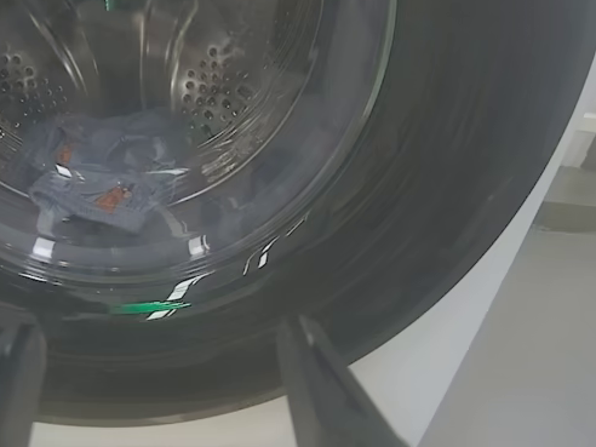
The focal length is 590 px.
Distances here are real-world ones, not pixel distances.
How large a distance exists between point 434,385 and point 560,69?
0.893 ft

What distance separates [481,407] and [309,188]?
624 millimetres

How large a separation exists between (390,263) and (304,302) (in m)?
0.057

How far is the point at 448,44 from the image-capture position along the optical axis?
1.073ft

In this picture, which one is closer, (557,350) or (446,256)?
(446,256)

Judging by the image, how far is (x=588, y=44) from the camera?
33.3 cm

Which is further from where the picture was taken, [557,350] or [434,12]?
[557,350]

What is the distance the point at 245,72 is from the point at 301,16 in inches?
1.64

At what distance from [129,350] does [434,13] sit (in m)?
0.257

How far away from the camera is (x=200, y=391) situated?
38.1 cm

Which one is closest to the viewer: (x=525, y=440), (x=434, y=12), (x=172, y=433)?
(x=434, y=12)

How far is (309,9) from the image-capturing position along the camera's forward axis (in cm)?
32.9

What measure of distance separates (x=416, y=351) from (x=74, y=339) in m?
0.265

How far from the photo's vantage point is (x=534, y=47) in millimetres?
327

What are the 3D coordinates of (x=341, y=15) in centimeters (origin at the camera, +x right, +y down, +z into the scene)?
(2.1, -10.9, 33.0)

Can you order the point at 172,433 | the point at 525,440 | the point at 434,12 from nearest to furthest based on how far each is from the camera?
1. the point at 434,12
2. the point at 172,433
3. the point at 525,440

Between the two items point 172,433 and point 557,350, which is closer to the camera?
point 172,433

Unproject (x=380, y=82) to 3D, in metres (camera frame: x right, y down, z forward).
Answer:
(0.043, -0.075, 0.339)

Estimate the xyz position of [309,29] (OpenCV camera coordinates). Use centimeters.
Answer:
(0.5, -10.4, 33.4)

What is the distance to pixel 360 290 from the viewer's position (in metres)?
0.380

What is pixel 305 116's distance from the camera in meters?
0.356

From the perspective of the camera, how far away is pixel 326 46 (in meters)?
0.339

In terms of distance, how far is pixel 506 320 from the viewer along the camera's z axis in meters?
1.097
